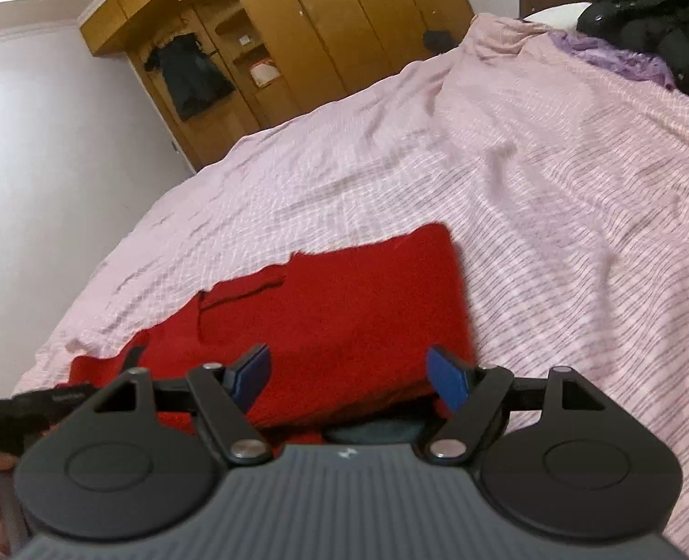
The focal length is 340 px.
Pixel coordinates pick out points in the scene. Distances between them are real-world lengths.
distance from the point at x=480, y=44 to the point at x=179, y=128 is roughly 3.208 metres
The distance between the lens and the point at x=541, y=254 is 0.205 metres.
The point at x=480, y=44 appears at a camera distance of 0.853 metres.
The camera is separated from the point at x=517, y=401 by 0.083 metres.
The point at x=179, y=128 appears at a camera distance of 3.054 metres.
